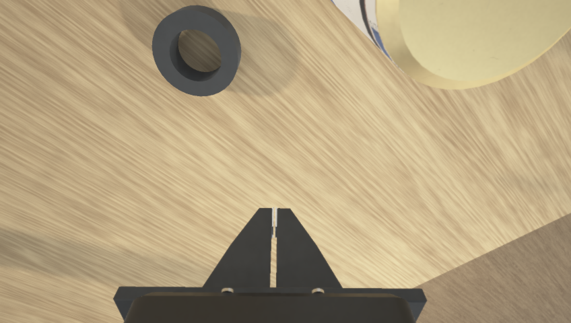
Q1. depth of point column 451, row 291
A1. roughly 75 inches

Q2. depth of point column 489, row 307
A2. roughly 79 inches

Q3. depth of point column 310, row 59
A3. roughly 8 inches

